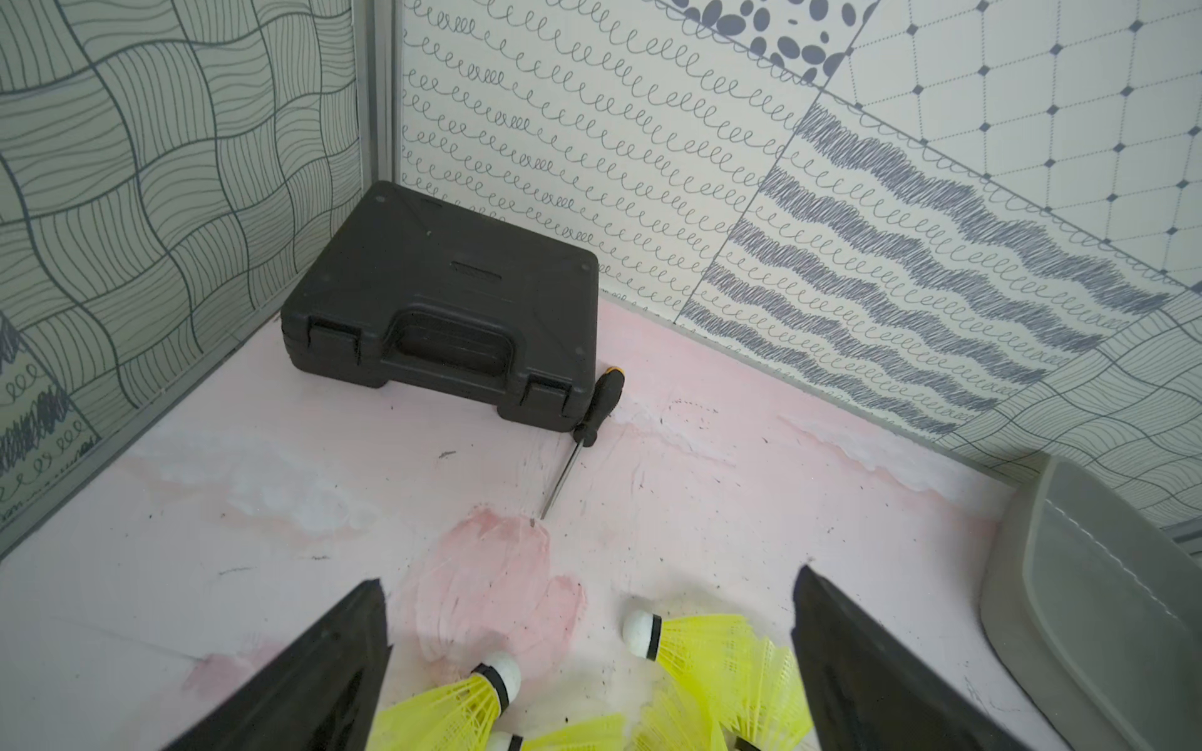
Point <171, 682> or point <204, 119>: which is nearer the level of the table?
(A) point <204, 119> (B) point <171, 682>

B

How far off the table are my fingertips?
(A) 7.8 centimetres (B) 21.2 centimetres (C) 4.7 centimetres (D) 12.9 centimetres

B

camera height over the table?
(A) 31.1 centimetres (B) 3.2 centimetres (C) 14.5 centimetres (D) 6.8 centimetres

A

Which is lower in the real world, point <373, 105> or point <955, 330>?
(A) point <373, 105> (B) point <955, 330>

A

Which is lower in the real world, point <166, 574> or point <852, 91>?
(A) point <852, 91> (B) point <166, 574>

B

